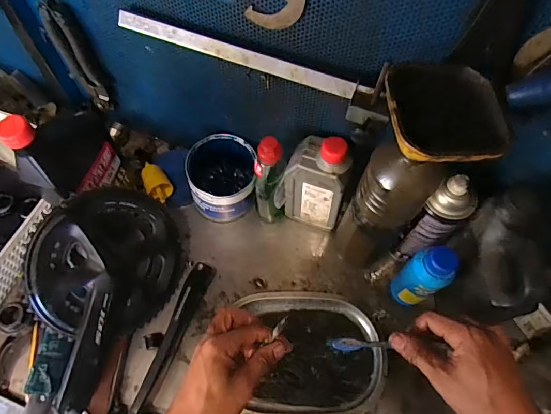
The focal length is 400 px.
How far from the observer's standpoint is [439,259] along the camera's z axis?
1.418ft

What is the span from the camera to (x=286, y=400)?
500mm

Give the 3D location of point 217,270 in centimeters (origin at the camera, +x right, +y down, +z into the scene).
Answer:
(-8.6, 9.4, 59.0)

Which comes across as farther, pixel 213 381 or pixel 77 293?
pixel 77 293

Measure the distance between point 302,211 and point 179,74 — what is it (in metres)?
0.255

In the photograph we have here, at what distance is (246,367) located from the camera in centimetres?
40.0

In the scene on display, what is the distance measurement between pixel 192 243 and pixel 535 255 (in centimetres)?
44.5

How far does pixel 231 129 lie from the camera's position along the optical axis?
0.584m

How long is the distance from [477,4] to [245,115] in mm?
317

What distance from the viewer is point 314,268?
58.5cm

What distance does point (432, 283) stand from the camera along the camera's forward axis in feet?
1.481

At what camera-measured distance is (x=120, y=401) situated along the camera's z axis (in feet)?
1.642

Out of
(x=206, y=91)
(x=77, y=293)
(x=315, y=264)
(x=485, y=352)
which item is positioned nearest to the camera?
(x=485, y=352)

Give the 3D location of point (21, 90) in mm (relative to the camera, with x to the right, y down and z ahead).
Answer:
(-436, -199, 678)

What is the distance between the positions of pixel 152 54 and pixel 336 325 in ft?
1.422

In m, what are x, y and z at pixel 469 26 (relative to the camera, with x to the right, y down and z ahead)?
(0.153, -0.142, 0.311)

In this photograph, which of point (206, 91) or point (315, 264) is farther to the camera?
point (315, 264)

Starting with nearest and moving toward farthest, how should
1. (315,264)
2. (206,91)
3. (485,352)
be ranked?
(485,352) → (206,91) → (315,264)

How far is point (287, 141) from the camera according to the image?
544mm

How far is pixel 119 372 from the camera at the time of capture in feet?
1.677

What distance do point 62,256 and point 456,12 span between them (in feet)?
1.559

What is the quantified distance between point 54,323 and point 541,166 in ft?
1.928

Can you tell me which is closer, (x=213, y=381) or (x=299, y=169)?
(x=213, y=381)
